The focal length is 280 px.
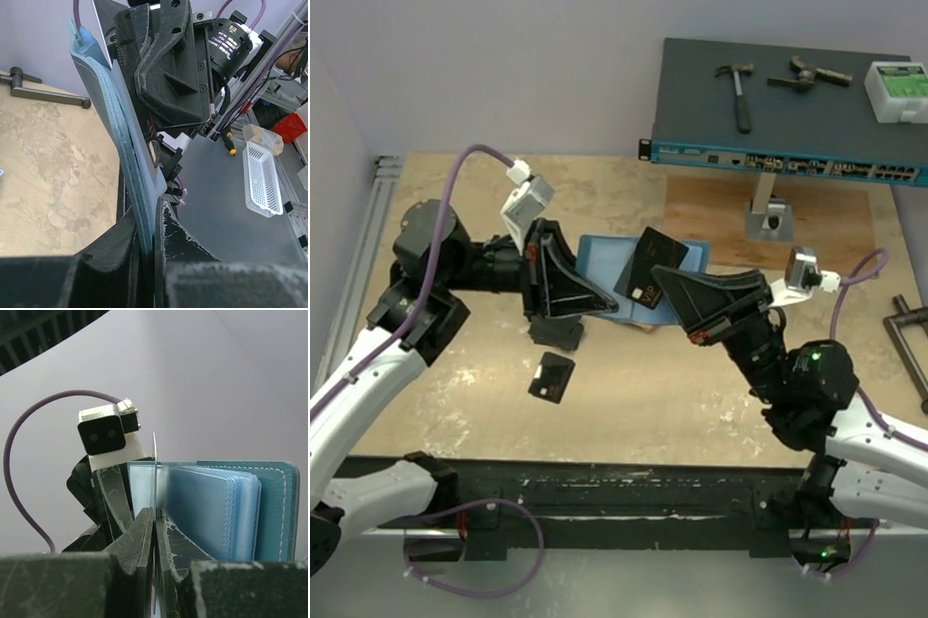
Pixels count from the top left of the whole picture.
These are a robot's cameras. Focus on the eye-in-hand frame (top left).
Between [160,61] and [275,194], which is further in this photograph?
[275,194]

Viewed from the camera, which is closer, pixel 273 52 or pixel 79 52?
pixel 79 52

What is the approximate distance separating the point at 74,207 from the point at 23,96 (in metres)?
0.331

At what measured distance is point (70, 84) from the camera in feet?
2.610

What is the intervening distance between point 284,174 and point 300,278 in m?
0.997

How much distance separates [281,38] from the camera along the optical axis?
2.253 ft

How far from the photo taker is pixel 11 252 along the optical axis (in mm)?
460

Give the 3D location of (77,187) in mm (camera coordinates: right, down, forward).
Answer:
(-162, 71, 593)

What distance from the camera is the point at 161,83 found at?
0.555ft

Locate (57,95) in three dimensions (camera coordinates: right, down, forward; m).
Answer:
(-0.250, -0.151, 0.729)

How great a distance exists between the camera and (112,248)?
80 millimetres

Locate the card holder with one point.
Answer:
(113, 122)

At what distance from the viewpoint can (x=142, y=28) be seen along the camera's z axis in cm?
21.2

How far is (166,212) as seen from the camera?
4.56 inches

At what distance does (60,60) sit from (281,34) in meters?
0.576

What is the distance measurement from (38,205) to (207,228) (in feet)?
1.233

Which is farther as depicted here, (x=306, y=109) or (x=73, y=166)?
(x=306, y=109)

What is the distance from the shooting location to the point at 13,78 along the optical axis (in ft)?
2.294
